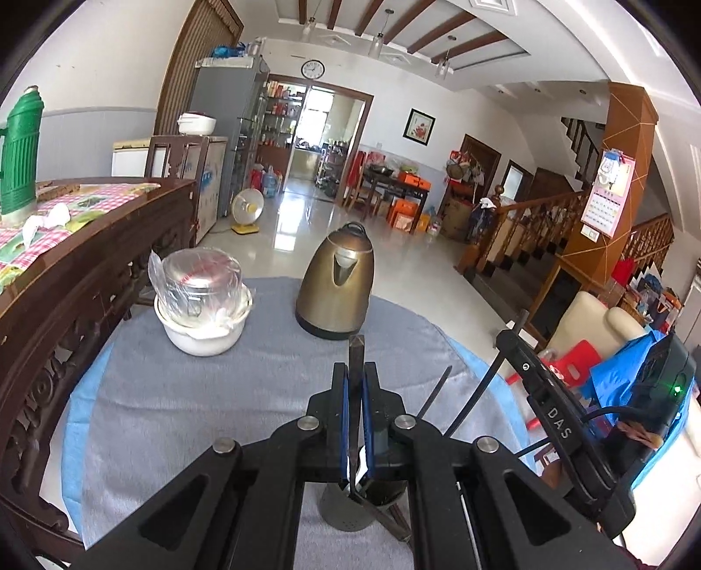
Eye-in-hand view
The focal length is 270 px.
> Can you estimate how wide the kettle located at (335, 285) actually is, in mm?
Around 136 mm
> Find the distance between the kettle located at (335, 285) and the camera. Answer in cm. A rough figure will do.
Around 50 cm
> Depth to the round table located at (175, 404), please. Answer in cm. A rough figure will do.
Around 32 cm
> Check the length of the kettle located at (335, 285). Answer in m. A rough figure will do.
Around 0.24 m
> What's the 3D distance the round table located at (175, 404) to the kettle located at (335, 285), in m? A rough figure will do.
Around 0.35 m
